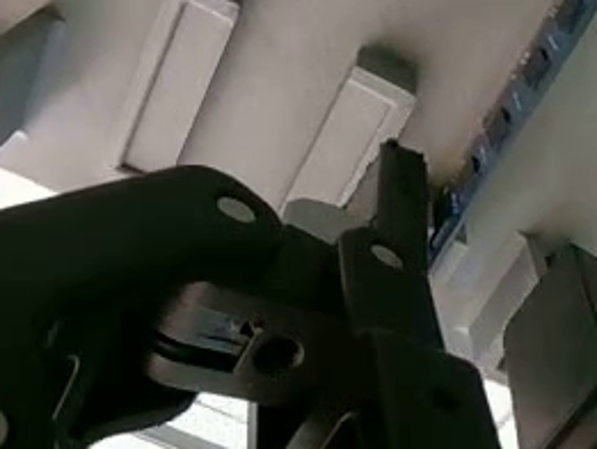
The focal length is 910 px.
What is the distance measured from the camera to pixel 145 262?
9.9 cm

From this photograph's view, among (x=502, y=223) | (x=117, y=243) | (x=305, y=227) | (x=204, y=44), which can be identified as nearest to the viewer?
(x=117, y=243)

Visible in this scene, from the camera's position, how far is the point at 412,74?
0.236 metres

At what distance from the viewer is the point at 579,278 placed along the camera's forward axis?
0.145 meters

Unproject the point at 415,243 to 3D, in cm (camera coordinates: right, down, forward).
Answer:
(1.6, 0.3, 12.6)

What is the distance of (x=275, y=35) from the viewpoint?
23.5 cm

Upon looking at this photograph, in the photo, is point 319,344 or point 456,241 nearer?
point 319,344

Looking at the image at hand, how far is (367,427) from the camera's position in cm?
8.8

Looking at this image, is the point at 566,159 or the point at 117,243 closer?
the point at 117,243

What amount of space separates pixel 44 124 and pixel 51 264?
0.558 ft

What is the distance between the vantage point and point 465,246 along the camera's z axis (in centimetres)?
25.6

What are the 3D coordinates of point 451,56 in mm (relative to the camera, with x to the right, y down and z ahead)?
(39, -43, 233)

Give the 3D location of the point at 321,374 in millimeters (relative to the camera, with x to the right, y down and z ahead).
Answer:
(3, 18, 110)

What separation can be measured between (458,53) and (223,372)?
14.4 centimetres

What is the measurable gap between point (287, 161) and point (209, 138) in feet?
0.070

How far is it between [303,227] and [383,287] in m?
0.024

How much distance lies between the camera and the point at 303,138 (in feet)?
0.810

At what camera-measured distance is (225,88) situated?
24.3 centimetres

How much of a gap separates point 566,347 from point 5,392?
0.090 meters

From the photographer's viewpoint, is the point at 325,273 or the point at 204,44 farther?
the point at 204,44

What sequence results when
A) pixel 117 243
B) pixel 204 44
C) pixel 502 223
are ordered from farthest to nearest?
pixel 502 223 → pixel 204 44 → pixel 117 243

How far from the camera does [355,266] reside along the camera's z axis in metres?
0.114

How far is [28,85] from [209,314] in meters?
0.155
